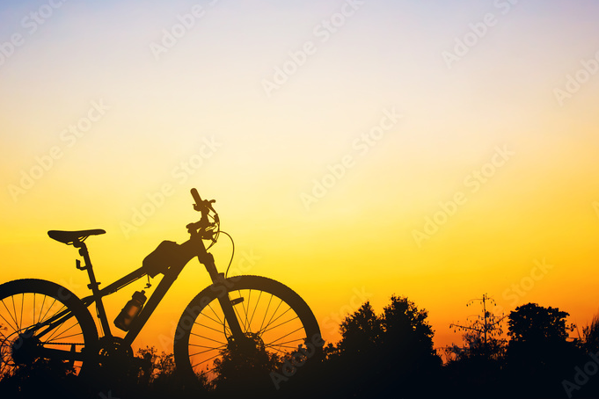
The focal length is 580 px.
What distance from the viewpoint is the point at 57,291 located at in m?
4.73

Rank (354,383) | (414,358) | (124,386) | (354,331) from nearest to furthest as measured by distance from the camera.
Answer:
(124,386) < (354,383) < (414,358) < (354,331)

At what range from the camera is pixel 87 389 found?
4.53m

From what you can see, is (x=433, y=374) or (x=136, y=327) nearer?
(x=136, y=327)

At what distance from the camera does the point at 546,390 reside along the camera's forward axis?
21.0 feet

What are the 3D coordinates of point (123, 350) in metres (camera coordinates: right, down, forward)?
(-1.43, 1.23, 4.65)

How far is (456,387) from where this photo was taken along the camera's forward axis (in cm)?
662

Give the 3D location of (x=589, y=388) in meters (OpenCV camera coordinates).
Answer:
(3.03, 2.00, 6.44)

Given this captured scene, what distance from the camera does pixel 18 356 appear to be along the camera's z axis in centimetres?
463

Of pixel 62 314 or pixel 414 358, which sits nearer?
pixel 62 314

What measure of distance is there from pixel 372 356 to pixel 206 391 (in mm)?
4550

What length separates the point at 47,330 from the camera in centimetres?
472

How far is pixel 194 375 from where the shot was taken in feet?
15.2

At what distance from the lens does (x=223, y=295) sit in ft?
15.6

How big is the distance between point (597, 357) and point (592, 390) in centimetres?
67

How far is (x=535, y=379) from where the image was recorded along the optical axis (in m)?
6.61

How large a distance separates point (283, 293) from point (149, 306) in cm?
113

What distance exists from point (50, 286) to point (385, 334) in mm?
8996

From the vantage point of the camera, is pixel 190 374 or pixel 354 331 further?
pixel 354 331

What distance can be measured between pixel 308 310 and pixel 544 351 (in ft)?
12.9

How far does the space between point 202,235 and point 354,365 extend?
161 inches

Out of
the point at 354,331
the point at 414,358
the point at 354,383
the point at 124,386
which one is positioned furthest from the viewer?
the point at 354,331

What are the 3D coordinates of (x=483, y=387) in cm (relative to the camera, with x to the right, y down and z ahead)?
(196, 202, 648)
